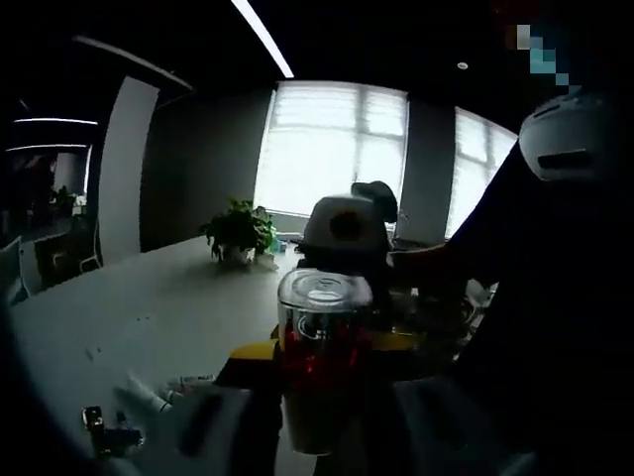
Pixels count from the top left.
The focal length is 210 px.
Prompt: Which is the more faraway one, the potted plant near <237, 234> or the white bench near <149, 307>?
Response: The potted plant.

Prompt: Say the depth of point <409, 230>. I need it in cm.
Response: Approx. 228.7 cm.

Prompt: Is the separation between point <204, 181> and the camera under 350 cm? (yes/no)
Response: Yes.

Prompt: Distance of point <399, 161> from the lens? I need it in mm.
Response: Approx. 2239 mm.

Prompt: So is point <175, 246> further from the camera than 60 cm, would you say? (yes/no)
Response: Yes.

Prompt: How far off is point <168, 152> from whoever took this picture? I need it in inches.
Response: Approx. 102.4 in.

